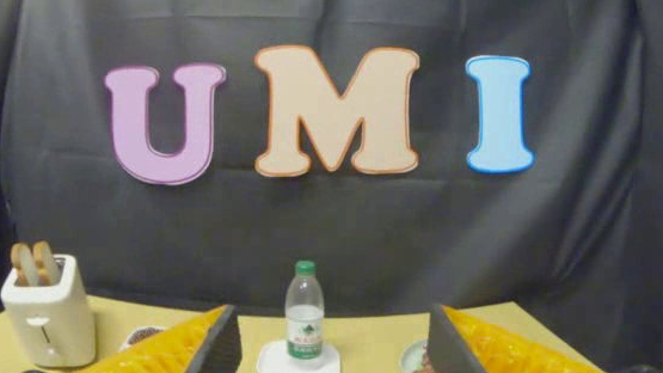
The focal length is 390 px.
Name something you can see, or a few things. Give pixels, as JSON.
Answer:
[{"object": "water bottle", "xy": [306, 315]}]

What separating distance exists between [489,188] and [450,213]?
11.0 centimetres

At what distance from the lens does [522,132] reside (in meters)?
0.81

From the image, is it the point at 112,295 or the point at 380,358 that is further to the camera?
the point at 112,295

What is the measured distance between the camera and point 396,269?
0.86m

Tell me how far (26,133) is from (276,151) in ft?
2.17

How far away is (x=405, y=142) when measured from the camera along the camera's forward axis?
2.677 ft

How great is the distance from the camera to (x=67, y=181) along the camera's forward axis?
79.5 cm

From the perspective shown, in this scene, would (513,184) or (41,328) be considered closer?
(41,328)

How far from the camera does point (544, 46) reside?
0.79 metres

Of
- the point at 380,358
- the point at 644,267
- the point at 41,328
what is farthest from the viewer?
the point at 644,267

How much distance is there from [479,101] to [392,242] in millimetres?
409

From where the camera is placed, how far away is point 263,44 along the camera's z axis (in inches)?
30.45

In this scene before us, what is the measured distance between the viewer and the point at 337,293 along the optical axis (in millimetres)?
864

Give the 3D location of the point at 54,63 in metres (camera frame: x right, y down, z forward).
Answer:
(-0.690, -0.328, 0.741)

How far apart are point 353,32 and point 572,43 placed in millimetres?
566

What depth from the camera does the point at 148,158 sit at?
80.4 cm

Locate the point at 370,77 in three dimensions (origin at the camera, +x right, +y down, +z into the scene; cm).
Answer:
(8.3, -26.4, 79.3)
